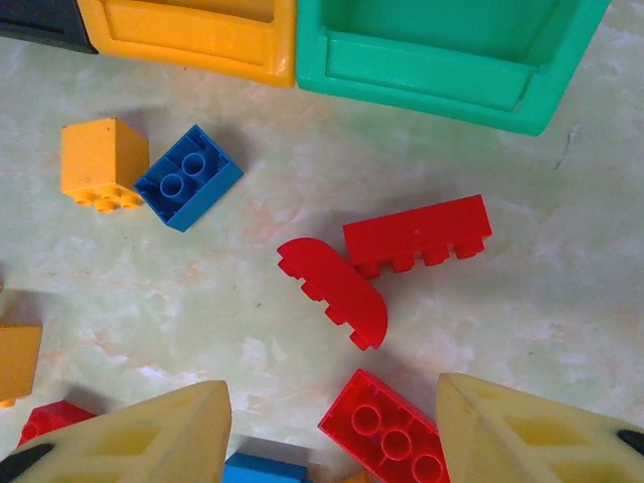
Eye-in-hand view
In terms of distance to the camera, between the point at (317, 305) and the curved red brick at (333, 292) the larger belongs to the point at (317, 305).
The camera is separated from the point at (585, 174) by 199 mm.
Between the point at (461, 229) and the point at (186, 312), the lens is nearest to the point at (461, 229).
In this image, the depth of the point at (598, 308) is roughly 187 mm.
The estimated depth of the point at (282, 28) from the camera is 181 mm.
